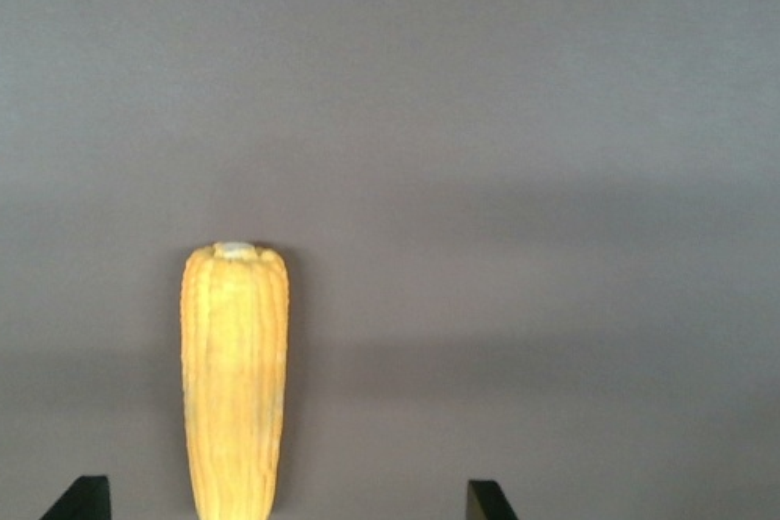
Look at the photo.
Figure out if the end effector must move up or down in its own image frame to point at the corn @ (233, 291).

Shift up.

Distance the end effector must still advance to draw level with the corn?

Roughly 0.114 m.

